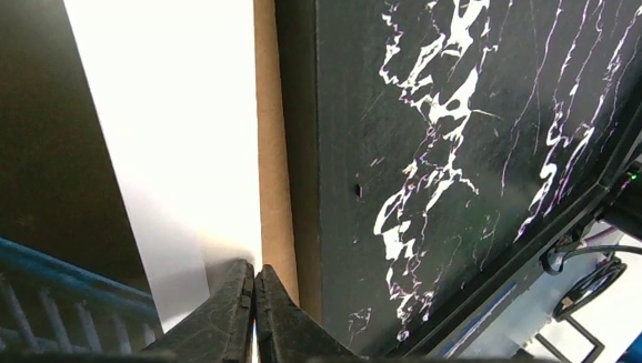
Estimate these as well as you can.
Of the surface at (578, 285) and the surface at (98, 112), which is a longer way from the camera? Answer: surface at (578, 285)
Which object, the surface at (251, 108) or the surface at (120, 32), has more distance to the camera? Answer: surface at (251, 108)
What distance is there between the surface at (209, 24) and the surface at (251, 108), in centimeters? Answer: 2.4
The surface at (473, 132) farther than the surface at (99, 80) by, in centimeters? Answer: 13.7
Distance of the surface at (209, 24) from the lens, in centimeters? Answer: 9.2
